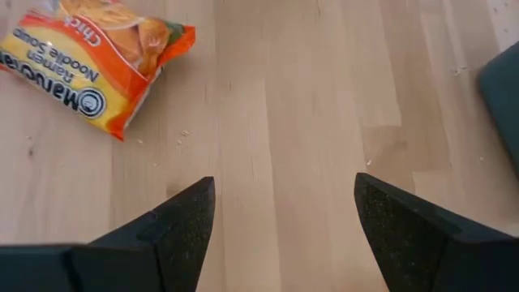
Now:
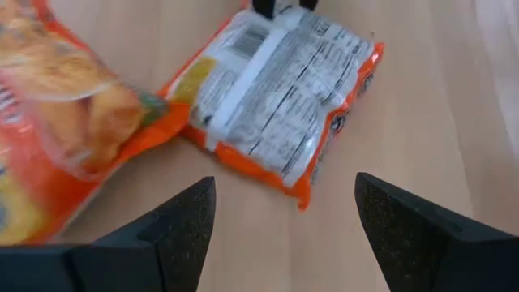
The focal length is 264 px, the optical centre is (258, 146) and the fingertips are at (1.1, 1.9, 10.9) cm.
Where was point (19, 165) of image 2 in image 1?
[106, 69]
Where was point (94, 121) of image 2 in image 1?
[142, 40]
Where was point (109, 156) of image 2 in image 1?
[154, 62]
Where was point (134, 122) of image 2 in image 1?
[164, 40]
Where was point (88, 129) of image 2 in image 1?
[140, 45]
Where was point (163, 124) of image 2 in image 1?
[181, 41]
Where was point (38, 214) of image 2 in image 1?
[122, 100]
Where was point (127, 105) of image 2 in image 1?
[159, 30]
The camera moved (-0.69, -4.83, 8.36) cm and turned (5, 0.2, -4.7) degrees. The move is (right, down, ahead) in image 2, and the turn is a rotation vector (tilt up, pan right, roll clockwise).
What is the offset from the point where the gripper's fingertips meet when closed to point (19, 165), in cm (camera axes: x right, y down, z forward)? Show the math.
Match in image 1: (106, 69)
Lens distortion: small
Without the rotation = (106, 69) rotated by (-5, -0.2, 4.7) degrees = (114, 81)
Shift in x = 114 − 19 = 95 px
Pixels from centre = 114 − 258 = -144 px
Depth = (focal length × move right − pixels from centre × move ahead) ÷ shift = (264 × (-0.69) − (-144) × 8.36) ÷ 95 = (-182.16 − (-1203.84)) ÷ 95 = 1021.68 ÷ 95 = 10.8 cm
Right of the camera = (x − centre x) × depth ÷ focal length = (19 − 258) × 10.8 ÷ 264 = -9.8 cm
Down from the camera = (y − centre y) × depth ÷ focal length = (165 − 146) × 10.8 ÷ 264 = 0.8 cm
Offset = (right, down, depth) − fingertips = (-9.8, 0.8, 10.8) − (1.1, 1.9, 10.9) = (-10.9, -1.1, -0.1) cm
If I closed now, would that point be between the fingertips? no
